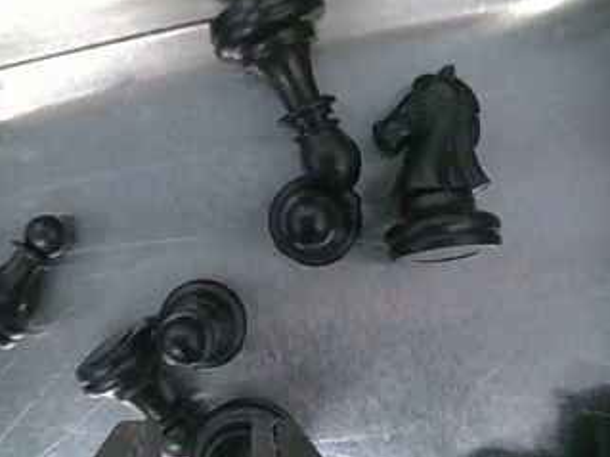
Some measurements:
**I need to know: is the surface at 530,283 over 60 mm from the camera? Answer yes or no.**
yes

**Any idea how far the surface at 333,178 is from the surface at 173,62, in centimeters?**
3.8 cm

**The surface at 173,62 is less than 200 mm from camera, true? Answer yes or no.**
yes

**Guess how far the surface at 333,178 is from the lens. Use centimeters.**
12.1 cm

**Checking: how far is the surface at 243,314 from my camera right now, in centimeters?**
13.2 cm

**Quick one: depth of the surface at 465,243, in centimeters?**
11.7 cm

